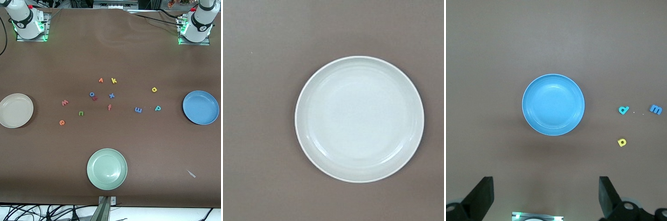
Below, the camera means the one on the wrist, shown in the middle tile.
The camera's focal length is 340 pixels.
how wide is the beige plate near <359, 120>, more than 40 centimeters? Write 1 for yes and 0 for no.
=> 0
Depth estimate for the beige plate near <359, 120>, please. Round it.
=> 0.54 meters
